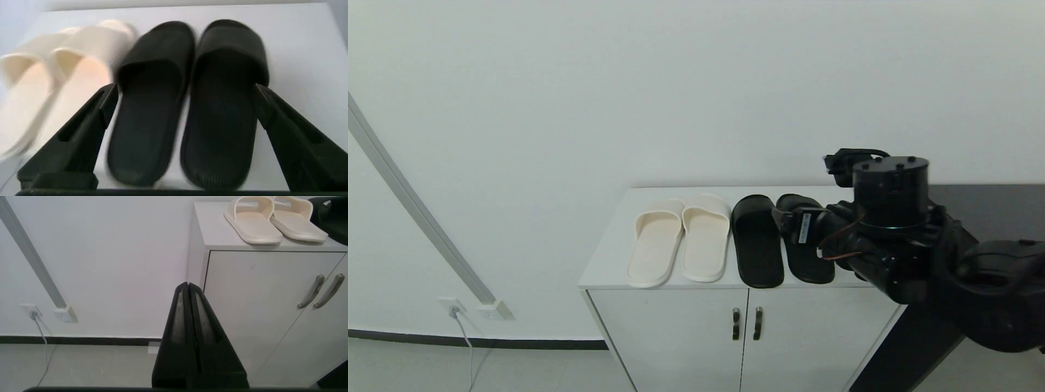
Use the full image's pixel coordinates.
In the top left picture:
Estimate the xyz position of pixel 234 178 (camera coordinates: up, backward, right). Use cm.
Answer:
(-9.8, -21.4, 7.4)

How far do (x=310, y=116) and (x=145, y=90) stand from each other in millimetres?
243

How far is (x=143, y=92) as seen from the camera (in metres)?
0.285

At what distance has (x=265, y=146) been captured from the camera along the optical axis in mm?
238

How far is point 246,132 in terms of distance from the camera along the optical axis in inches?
9.16

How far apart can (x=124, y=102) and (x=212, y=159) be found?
15.8 centimetres

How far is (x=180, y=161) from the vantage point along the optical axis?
0.233 metres

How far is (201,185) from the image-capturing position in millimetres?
218

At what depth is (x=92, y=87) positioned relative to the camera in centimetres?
32.0

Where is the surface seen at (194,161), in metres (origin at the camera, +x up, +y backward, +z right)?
(-0.083, -0.229, 0.026)

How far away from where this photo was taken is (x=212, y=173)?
0.721 feet

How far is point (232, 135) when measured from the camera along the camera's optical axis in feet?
0.771

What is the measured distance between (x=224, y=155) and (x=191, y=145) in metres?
0.044

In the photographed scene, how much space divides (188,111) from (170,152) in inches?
2.47

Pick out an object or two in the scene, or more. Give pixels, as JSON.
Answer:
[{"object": "black slippers", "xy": [217, 114]}]
